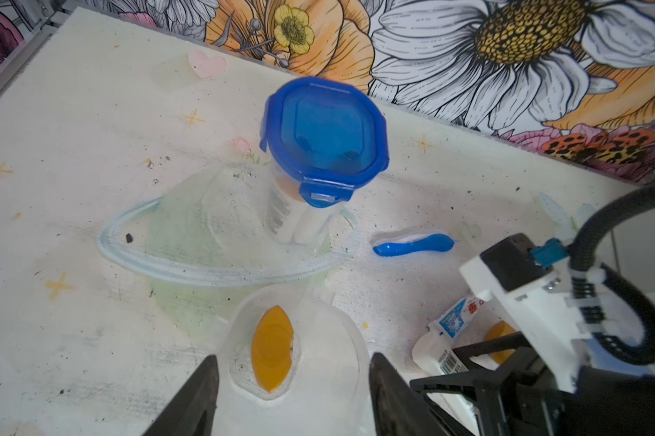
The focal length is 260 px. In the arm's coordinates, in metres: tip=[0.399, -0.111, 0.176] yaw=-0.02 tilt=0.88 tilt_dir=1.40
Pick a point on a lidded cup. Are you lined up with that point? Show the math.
Lidded cup: at (325, 140)
Going straight down, the gripper lands at: (266, 351)
Offset right in the picture ≈ 0.024 m
Offset up in the picture ≈ 0.122 m
Picture right, in the arm's axes = (cos(yaw), sin(yaw)) = (cos(-0.02), sin(-0.02)) = (1.000, -0.020)
Picture up, in the arm's axes = (-sin(yaw), cos(yaw)) = (0.020, 1.000)
Move = offset right × picture right + offset up × picture up = 0.024 × (1.000, -0.020) + 0.122 × (0.020, 1.000) = (0.026, 0.122) m
New position = tip + move = (0.399, -0.111) + (0.026, 0.122) = (0.425, 0.011) m
Distance to move = √(0.026² + 0.122²) = 0.125 m
Lined up (within 0.02 m)? 0.125 ≥ 0.02, so no
